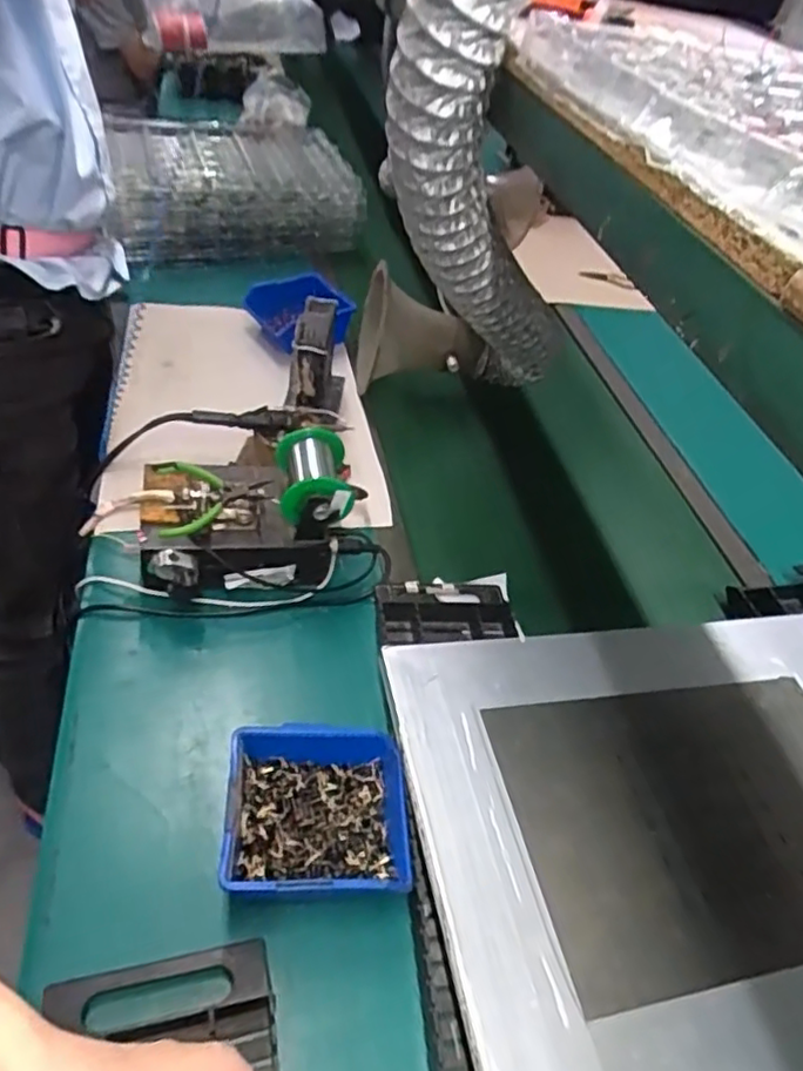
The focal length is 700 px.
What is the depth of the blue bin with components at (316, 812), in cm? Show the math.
Endpoints: (225, 812), (405, 812)
Real size ~ 13.4 cm
Apparent size = 405 - 225 = 180 px
Depth = focal length * real size / apparent size = 700 * 13.4 / 180 = 52.1 cm
